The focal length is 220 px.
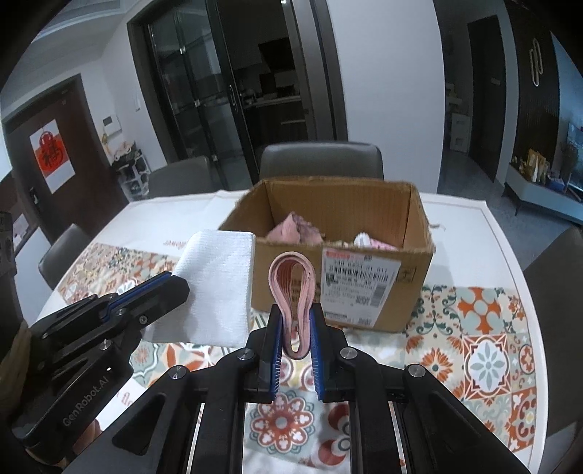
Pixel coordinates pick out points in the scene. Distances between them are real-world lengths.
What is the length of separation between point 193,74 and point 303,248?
179.4cm

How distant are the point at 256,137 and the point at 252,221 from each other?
348.0 centimetres

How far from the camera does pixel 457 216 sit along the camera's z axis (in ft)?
1.374

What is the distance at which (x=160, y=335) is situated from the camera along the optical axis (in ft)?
0.410

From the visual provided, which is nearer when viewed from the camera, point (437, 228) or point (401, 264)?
point (401, 264)

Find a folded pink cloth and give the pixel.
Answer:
[293,282]

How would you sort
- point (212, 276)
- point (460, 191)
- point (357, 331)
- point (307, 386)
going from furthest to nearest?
point (460, 191) → point (357, 331) → point (307, 386) → point (212, 276)

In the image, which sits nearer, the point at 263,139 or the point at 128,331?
the point at 128,331

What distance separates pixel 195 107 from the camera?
1365 millimetres

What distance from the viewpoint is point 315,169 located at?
0.599 m

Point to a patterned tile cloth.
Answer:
(484, 350)

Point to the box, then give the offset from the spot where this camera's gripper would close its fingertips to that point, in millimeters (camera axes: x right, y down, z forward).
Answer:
(411, 287), offset (115, 0, 71)

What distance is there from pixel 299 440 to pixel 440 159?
1.457m

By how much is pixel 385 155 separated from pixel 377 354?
49.15 inches

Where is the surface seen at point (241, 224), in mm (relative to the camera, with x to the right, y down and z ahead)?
(-72, -37, 298)

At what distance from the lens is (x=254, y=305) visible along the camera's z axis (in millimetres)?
325

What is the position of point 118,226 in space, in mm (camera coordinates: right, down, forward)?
(-738, -104, 725)

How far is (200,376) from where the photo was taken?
0.216 ft

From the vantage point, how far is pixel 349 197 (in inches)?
12.27

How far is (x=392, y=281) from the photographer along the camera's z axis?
20.1 centimetres
